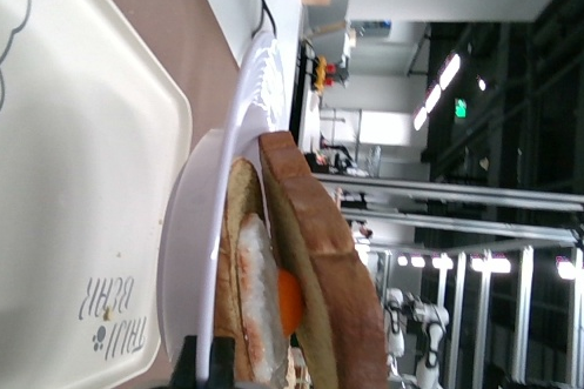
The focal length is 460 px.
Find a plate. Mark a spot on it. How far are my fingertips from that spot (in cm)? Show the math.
Where the fingertips would meet: at (207, 379), depth ≈ 16.4 cm
Plate: at (189, 246), depth ≈ 16.5 cm
Forward = object depth - fingertip depth = 16.5 - 16.4 = 0.1 cm
Right of the fingertips ≈ -0.6 cm
Down from the fingertips ≈ -4.8 cm
Total distance = √(forward² + right² + down²) = √(0.1² + (-0.6)² + (-4.8)²) = 4.8 cm
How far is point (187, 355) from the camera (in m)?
0.146
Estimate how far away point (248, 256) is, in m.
0.193
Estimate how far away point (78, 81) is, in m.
0.287
